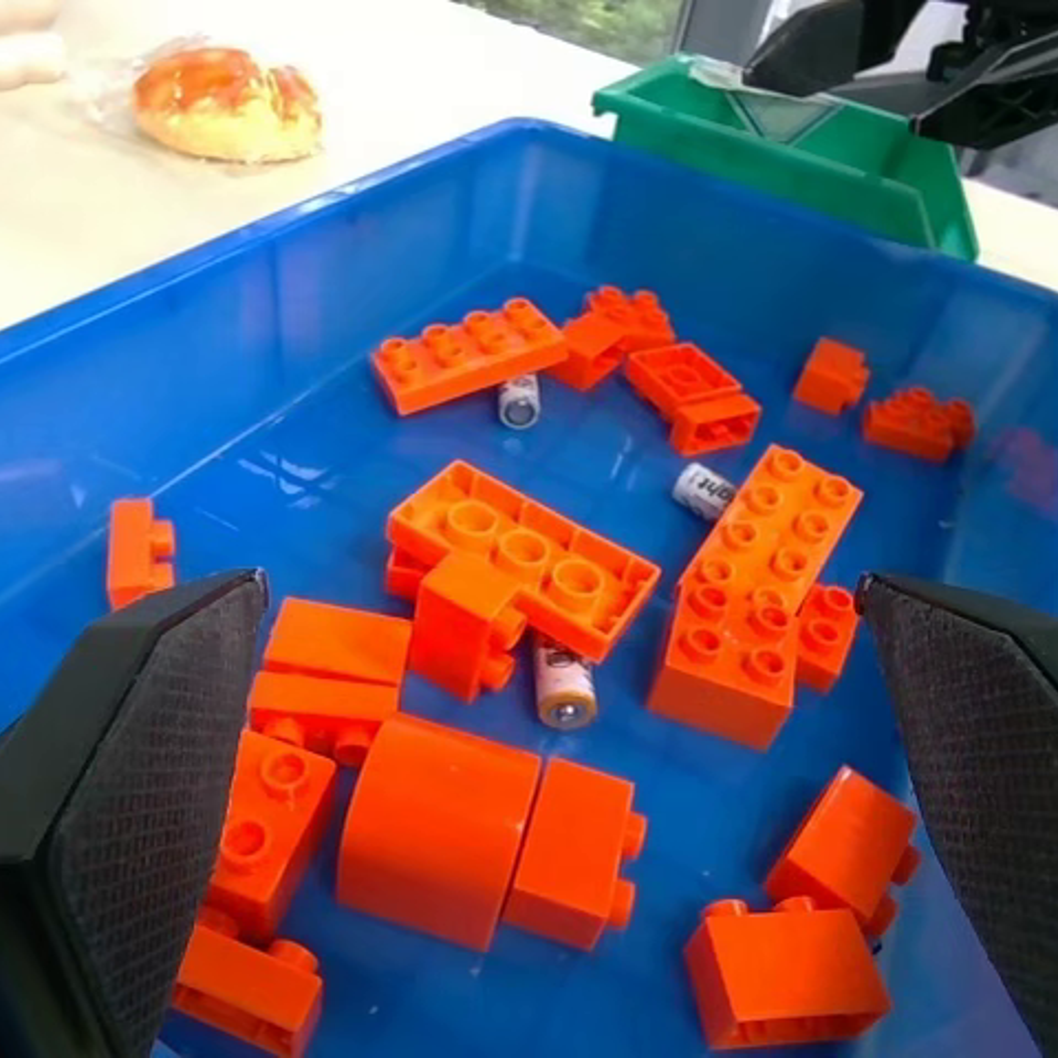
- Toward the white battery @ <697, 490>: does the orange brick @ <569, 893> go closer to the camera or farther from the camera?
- farther
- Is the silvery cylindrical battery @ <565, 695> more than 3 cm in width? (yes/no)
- no
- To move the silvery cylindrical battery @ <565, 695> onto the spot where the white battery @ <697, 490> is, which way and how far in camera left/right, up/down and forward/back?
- right 4.7 cm, up 5.1 cm and forward 6.8 cm
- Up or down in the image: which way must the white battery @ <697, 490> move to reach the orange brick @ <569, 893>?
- down
